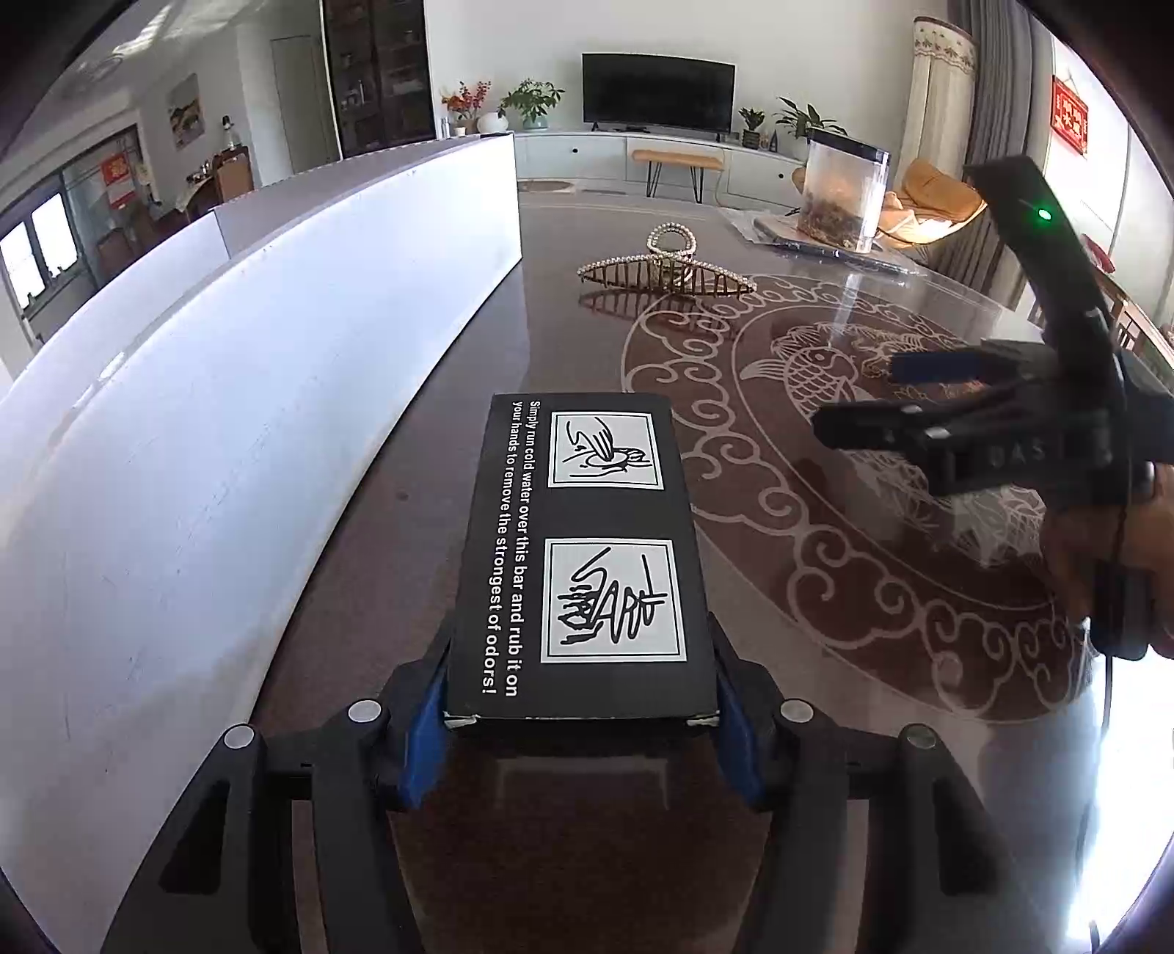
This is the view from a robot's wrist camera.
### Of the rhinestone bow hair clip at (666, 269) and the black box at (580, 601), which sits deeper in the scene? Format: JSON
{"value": "rhinestone bow hair clip"}

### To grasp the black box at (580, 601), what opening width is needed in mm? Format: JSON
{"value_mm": 56}

